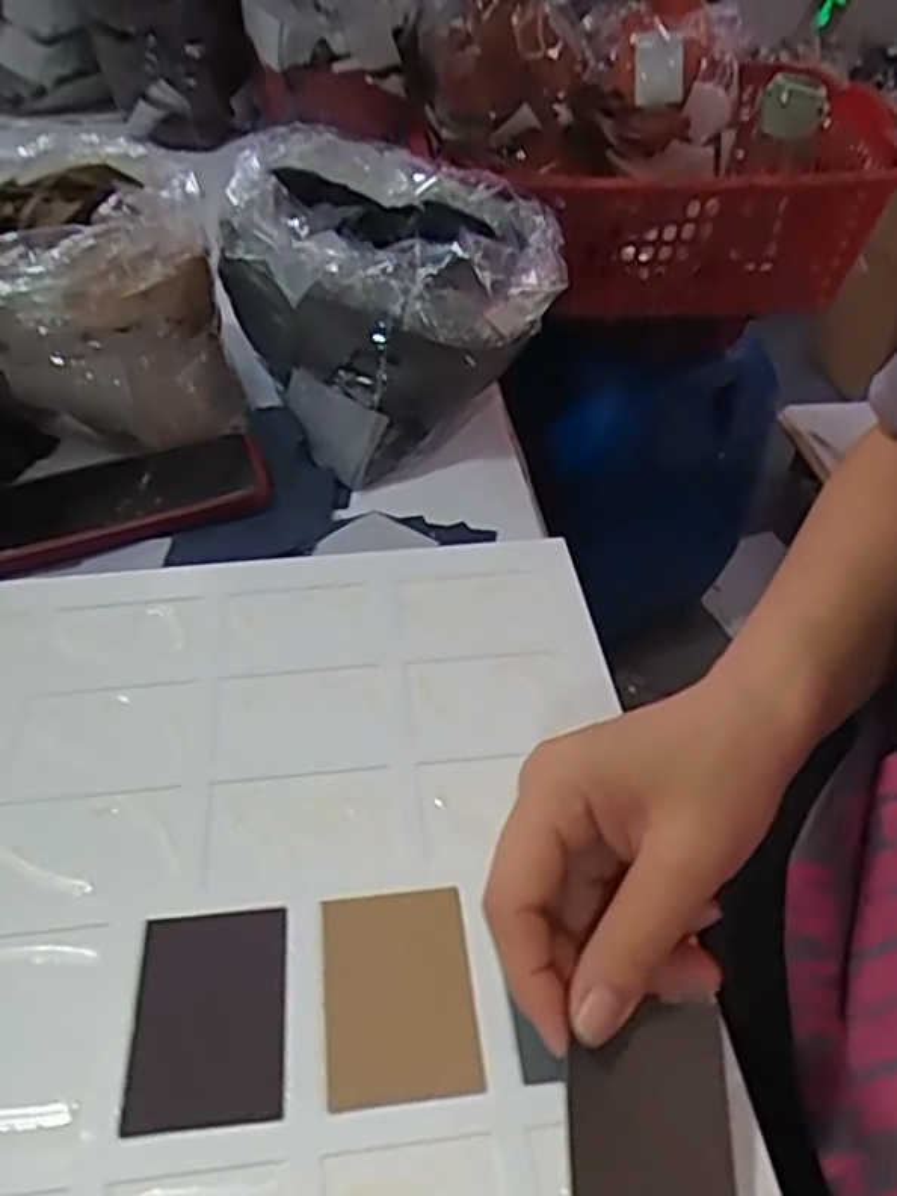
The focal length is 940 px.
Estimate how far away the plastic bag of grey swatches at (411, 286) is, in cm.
62.6
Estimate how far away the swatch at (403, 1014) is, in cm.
30.8
